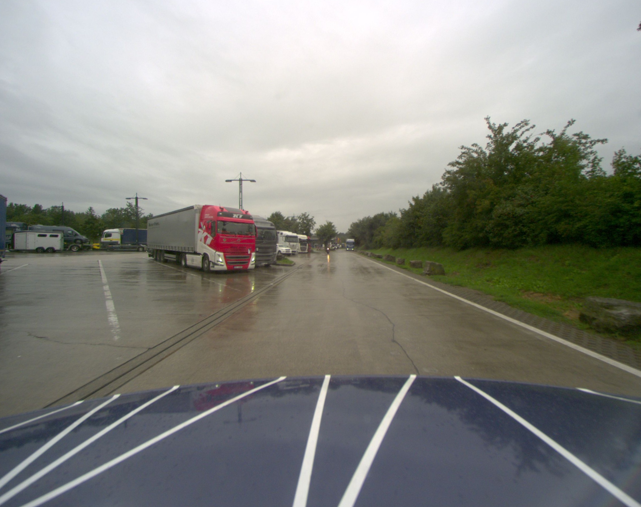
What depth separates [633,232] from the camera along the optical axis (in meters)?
7.25

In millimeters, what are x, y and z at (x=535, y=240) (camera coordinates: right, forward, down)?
(10082, 11499, -639)

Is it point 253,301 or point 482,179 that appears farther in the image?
point 482,179

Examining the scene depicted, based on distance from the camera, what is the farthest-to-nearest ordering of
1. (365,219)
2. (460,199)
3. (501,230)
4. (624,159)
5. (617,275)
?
(365,219), (460,199), (501,230), (624,159), (617,275)

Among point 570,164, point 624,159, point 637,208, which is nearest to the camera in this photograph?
point 637,208

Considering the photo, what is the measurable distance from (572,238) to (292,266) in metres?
16.1

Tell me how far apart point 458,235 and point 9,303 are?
20.4m

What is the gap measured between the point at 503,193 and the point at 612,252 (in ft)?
18.9

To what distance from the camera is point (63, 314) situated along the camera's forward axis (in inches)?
252

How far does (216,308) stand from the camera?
710 centimetres

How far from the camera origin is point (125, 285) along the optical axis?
10751 millimetres

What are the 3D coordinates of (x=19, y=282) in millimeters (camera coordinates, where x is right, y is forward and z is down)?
(-12356, 10827, 1176)

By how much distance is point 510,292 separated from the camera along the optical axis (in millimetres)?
8275

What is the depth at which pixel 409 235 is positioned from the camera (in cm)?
2764

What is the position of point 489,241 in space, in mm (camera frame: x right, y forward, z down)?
(10707, 15613, -731)

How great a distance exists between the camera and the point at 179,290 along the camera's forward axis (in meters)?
9.69

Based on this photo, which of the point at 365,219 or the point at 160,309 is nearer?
the point at 160,309

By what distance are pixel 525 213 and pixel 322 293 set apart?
10.4 metres

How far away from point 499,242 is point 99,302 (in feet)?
54.2

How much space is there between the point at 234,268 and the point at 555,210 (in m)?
14.7

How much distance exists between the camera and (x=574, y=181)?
9.82m

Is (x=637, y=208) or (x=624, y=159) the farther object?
(x=624, y=159)

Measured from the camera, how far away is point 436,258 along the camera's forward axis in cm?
1883
